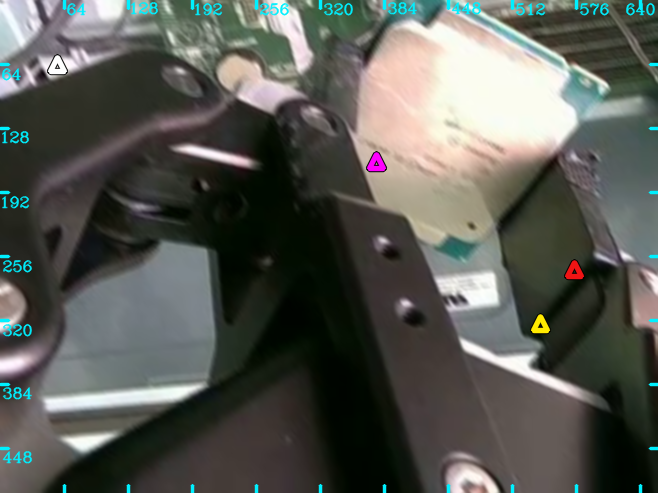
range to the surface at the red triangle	129 mm
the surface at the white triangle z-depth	353 mm
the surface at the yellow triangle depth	134 mm
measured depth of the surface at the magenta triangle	150 mm
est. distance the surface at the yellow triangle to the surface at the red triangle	12 mm
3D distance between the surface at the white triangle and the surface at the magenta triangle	254 mm
